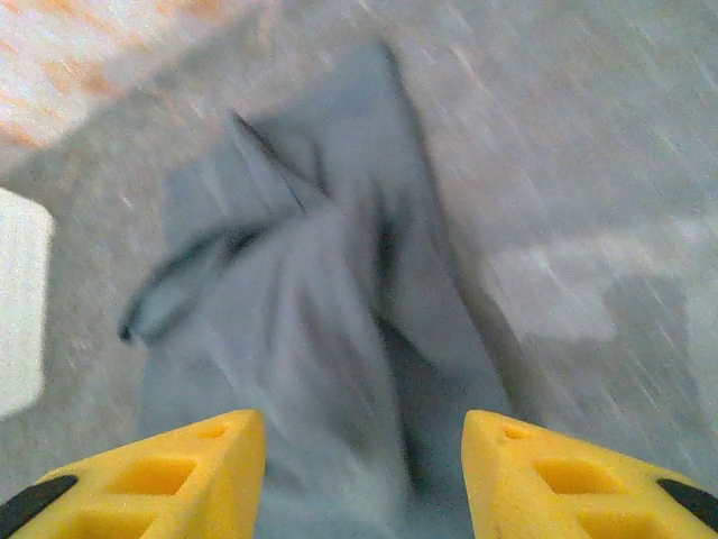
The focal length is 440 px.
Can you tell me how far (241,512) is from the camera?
7.9cm

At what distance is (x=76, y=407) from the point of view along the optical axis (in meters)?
0.390

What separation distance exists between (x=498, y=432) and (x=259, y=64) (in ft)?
0.963

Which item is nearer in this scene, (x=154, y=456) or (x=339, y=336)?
(x=154, y=456)

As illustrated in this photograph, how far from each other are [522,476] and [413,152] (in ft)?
0.628

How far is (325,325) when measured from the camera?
7.79 inches

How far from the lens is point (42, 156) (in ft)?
1.520

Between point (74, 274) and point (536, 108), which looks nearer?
point (536, 108)

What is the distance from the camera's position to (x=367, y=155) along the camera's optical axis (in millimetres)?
248

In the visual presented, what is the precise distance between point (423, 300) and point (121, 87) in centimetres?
34.3

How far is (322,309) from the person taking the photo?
7.89 inches

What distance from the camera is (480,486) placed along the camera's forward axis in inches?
3.18

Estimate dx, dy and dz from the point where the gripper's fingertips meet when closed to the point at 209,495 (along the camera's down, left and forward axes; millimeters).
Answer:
(-2, 23, -30)

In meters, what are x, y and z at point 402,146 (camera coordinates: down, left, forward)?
(-0.064, -0.021, 0.237)

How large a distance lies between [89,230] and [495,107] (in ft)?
1.221

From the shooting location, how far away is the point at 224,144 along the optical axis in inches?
12.29

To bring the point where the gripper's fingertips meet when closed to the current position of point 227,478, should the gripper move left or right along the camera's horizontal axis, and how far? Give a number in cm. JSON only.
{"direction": "left", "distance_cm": 2.3}

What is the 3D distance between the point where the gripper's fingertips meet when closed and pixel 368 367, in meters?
0.097

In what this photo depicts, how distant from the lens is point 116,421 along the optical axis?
0.356 m

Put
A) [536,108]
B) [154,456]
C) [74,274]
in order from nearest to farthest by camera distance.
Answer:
[154,456] < [536,108] < [74,274]

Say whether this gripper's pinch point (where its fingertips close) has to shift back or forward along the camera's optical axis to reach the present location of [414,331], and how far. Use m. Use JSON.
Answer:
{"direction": "forward", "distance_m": 0.112}

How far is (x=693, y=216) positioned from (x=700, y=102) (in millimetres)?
44

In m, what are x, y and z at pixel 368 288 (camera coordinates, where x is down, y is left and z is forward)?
(0.010, -0.002, 0.203)

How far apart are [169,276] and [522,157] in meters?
0.216

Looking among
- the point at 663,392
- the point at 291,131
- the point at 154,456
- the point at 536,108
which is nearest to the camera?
the point at 154,456

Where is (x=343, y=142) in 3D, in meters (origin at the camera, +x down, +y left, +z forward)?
(-0.073, 0.012, 0.257)

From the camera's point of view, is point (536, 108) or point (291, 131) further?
point (291, 131)
